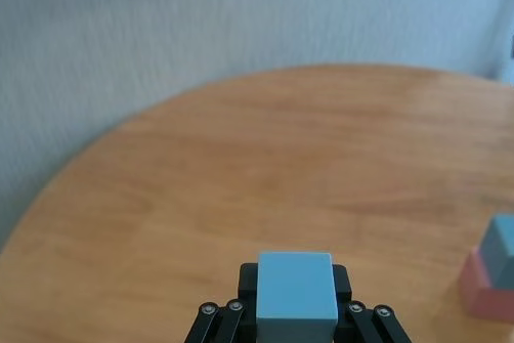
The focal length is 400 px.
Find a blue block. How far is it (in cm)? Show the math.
Position in the image: (296, 292)
Edges: (257, 303), (336, 303)
Size in pixels = 336 - 257 = 79 px
True size: about 2.8 cm
Depth = focal length * true size / size in pixels = 400 * 2.8 / 79 = 14.2 cm
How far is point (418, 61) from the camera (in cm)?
100.8
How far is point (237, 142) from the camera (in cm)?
40.8
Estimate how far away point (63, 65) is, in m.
0.386
